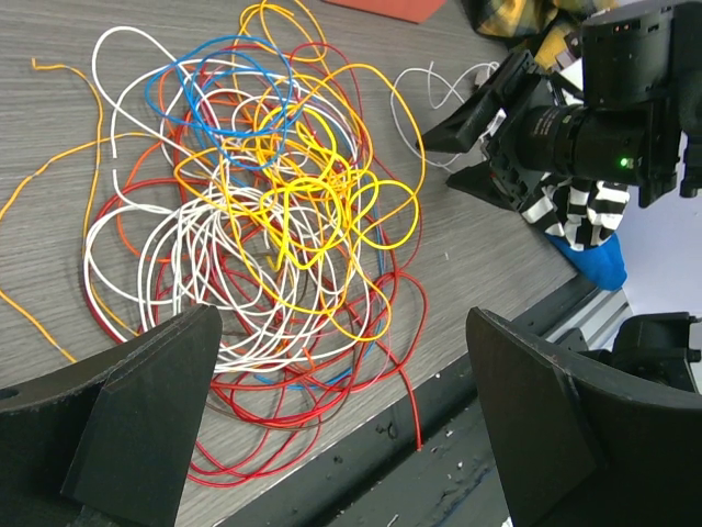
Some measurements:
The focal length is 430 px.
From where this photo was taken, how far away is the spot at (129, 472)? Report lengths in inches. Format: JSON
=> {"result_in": 3.5}
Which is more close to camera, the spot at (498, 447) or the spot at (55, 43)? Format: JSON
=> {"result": "spot at (498, 447)"}
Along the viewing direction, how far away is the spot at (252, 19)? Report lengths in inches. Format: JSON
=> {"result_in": 14.6}
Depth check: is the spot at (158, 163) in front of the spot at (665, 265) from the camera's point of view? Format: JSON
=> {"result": true}
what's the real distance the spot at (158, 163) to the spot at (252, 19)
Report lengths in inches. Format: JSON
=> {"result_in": 6.9}
